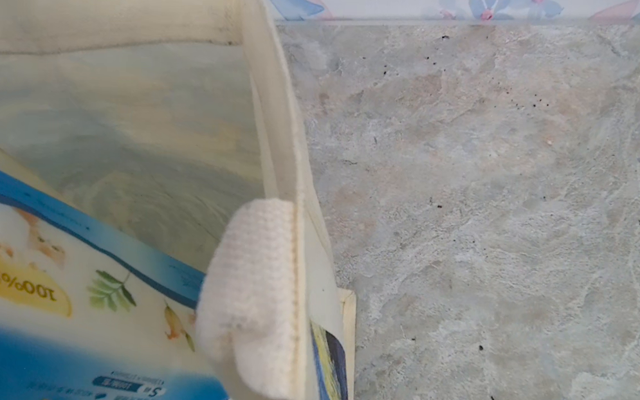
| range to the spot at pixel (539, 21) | 52.6 centimetres |
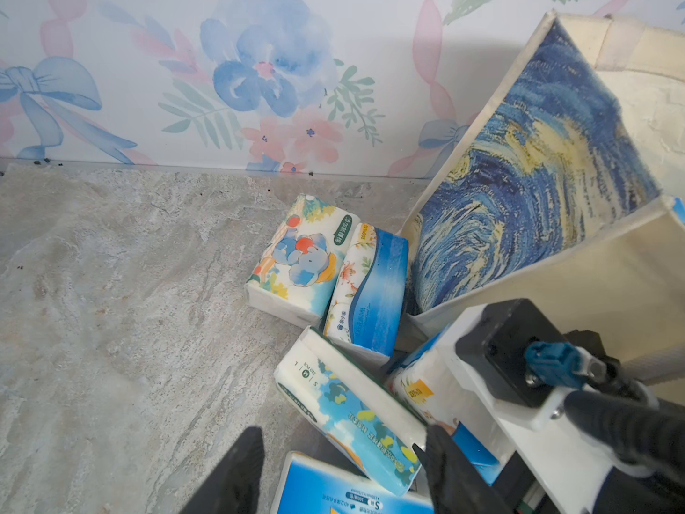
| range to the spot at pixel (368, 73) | 40.1 centimetres |
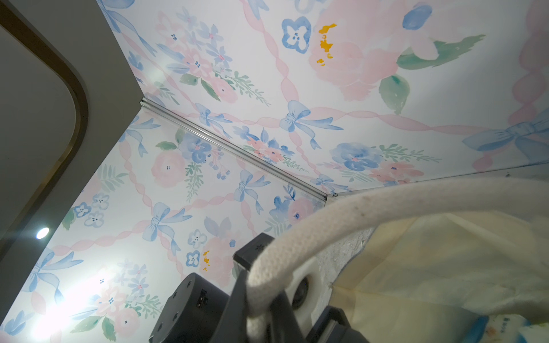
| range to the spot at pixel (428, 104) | 33.9 centimetres |
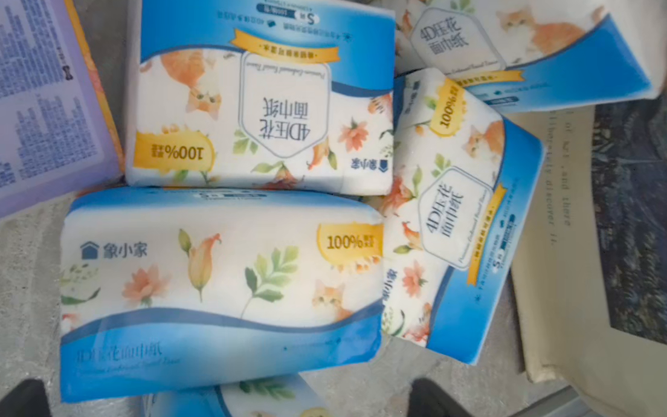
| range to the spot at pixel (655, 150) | 25.7 centimetres |
